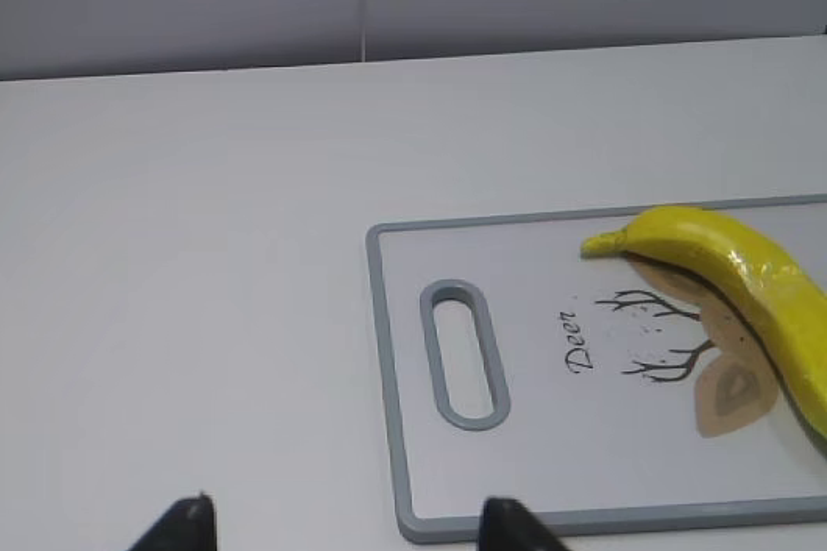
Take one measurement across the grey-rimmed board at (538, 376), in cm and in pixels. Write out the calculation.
Real span ~ 21.2 cm
Edges: (382, 385), (769, 363)
Span in the image = sqrt((769 - 382)**2 + (385 - 363)**2) = 388 px
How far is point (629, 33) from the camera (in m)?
0.650
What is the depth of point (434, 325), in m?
0.460
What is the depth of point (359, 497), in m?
0.392
